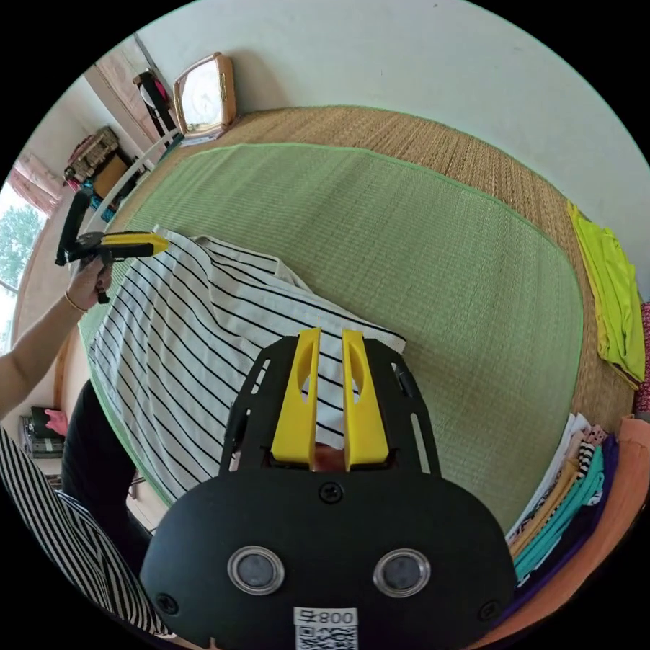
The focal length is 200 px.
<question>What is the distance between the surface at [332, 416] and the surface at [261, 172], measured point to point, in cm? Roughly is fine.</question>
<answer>~46 cm</answer>
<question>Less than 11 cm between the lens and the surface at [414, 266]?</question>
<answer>No</answer>
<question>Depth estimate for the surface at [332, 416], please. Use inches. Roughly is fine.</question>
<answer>~7 in</answer>
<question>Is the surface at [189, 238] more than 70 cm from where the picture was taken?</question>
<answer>No</answer>
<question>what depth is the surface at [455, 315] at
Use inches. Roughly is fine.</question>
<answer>~8 in</answer>
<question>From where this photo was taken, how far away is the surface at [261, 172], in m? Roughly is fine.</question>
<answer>~0.35 m</answer>
